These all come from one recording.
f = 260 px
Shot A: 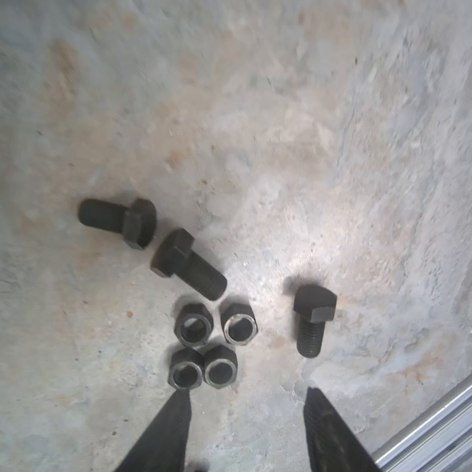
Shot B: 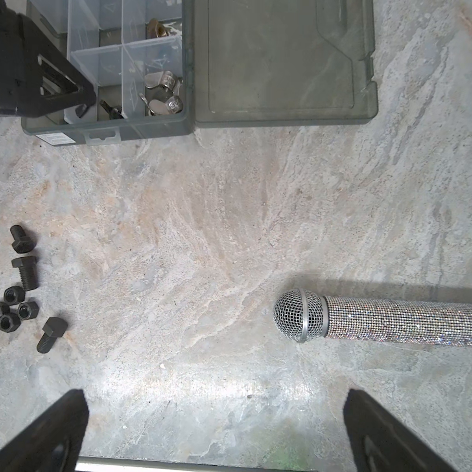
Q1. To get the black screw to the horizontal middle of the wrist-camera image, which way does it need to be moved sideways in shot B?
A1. right

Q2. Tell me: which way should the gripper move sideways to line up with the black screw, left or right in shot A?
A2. right

